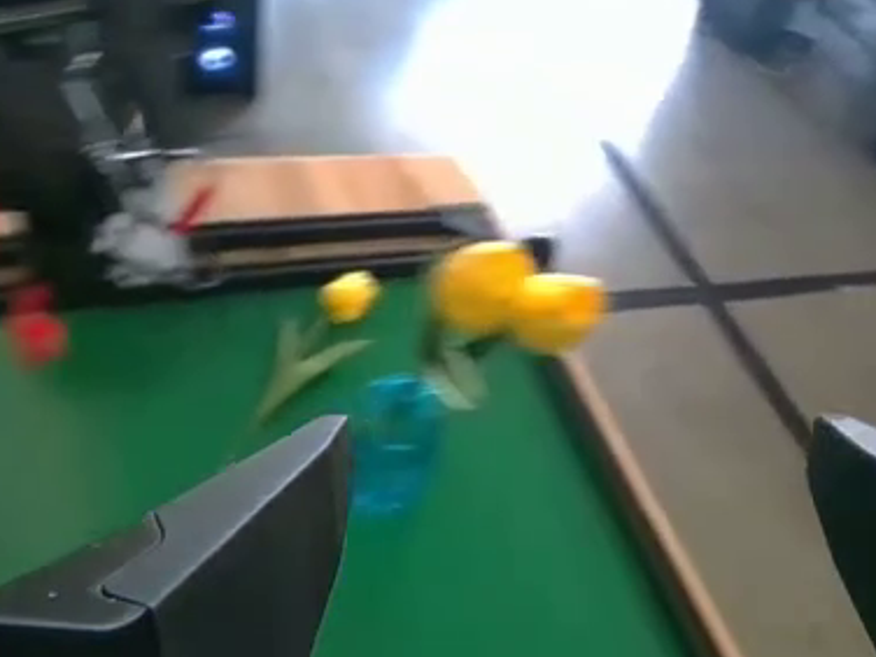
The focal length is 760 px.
* **jaw tips to the yellow flower at (562, 299) forward along the tool axis:** 0.185 m
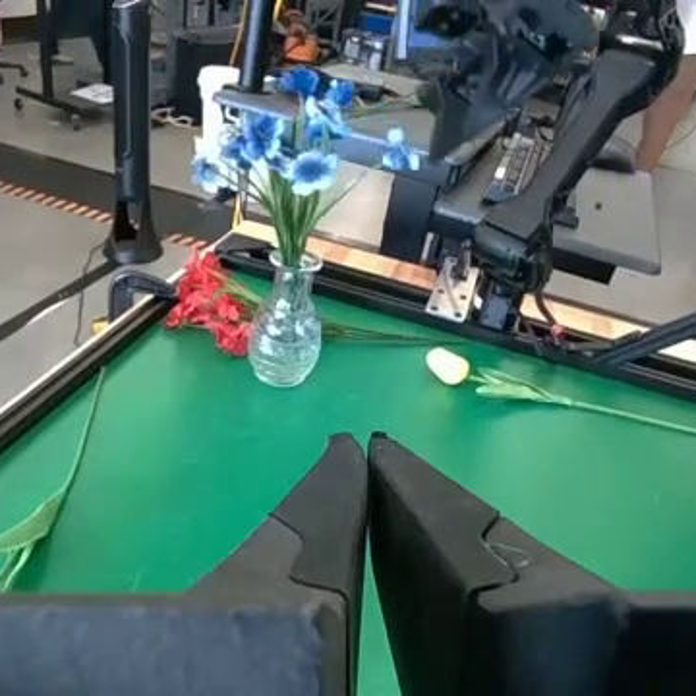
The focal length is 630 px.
* **jaw tips to the blue flower at (312, 173) forward along the tool axis:** 0.382 m
